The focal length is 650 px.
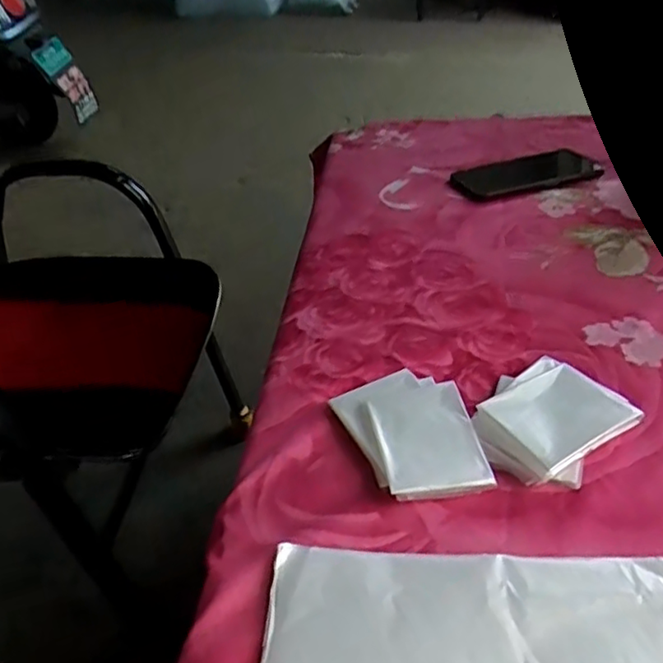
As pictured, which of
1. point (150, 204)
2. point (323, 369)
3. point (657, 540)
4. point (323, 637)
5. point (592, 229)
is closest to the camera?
point (323, 637)

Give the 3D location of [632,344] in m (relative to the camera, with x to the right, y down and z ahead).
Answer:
(0.227, 0.010, 0.487)

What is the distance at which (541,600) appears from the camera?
0.324 meters

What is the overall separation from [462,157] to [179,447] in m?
0.780

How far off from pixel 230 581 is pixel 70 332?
2.009ft

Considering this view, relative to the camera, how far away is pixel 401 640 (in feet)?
1.028

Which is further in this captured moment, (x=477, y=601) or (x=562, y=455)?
(x=562, y=455)

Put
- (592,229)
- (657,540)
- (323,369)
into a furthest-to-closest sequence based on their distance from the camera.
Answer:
(592,229) → (323,369) → (657,540)

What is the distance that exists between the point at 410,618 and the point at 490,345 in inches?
9.08

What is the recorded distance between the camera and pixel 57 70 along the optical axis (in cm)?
147.3

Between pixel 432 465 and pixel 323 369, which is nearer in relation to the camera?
pixel 432 465

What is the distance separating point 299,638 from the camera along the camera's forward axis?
1.037ft

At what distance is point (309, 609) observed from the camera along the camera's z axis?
12.90 inches

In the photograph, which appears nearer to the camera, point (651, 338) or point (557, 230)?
point (651, 338)

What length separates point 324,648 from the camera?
12.23 inches

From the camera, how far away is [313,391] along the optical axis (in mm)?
471

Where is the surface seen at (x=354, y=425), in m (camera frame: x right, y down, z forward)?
(0.015, 0.061, 0.420)

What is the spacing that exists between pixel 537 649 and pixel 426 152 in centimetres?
58.9

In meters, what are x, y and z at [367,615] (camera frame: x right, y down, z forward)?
(0.018, 0.142, 0.323)

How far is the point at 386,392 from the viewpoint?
44.3cm

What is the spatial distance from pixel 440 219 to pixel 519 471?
334 millimetres

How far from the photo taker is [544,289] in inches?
21.51
